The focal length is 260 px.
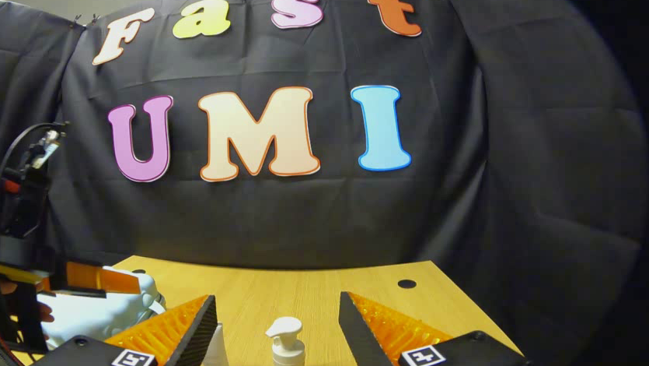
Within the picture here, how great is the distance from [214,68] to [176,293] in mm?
843

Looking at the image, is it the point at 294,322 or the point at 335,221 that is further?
the point at 335,221

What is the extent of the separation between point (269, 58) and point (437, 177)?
2.464 feet

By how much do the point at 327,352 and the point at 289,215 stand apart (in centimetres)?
47.0

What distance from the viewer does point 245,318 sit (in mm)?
498

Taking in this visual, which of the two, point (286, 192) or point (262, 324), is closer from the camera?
point (262, 324)

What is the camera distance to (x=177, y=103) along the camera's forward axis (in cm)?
68.8

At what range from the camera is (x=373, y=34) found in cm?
82.7

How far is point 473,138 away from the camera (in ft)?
2.733

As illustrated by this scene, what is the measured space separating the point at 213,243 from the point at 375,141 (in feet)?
2.146

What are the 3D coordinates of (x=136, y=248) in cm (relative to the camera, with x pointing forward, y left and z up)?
(69.7, 68.6, -27.7)

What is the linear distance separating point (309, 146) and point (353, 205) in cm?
24.8

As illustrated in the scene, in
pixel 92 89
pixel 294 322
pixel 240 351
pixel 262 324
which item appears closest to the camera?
pixel 294 322

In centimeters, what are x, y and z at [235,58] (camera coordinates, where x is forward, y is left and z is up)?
(73.9, 29.5, 51.0)

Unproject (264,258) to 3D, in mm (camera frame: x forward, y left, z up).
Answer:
(763, 190, -280)

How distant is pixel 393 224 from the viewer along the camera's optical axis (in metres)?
0.798

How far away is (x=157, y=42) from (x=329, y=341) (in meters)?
1.255

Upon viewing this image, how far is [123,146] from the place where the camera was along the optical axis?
2.089ft

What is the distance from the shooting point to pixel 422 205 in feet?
2.652

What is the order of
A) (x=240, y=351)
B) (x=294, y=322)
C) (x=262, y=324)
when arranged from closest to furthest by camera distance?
1. (x=294, y=322)
2. (x=240, y=351)
3. (x=262, y=324)

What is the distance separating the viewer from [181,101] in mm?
691

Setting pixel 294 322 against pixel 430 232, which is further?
pixel 430 232

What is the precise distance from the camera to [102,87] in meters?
0.621
